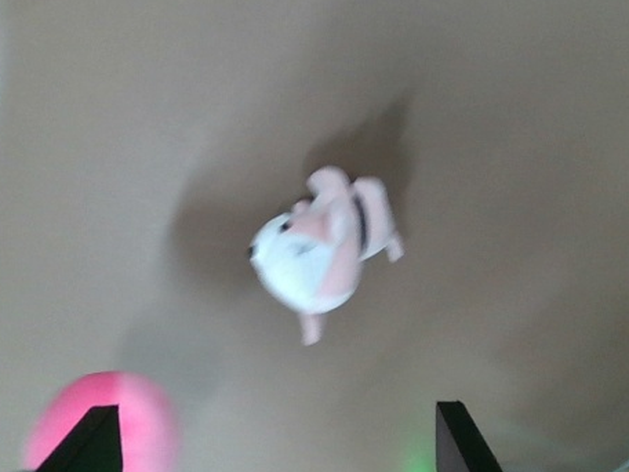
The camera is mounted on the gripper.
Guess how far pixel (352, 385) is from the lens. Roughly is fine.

841 mm.

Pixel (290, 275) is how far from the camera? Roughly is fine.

525 mm.

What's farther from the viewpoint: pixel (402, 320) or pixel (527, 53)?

Pixel (402, 320).

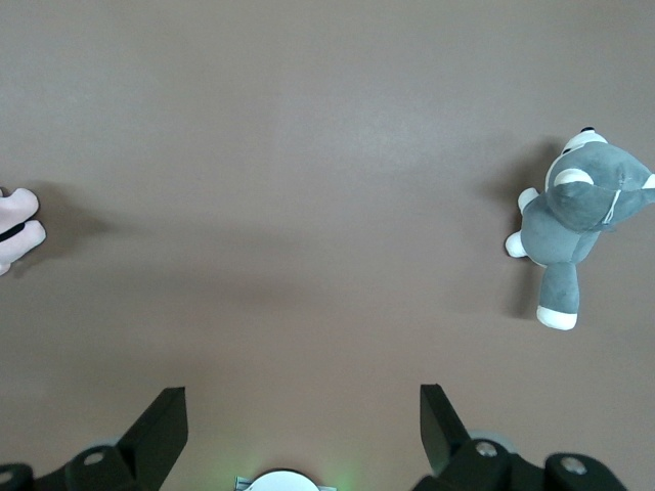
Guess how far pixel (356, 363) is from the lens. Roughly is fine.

679 mm.

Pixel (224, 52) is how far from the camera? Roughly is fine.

588 mm.

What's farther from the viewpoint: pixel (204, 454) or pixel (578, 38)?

Pixel (204, 454).

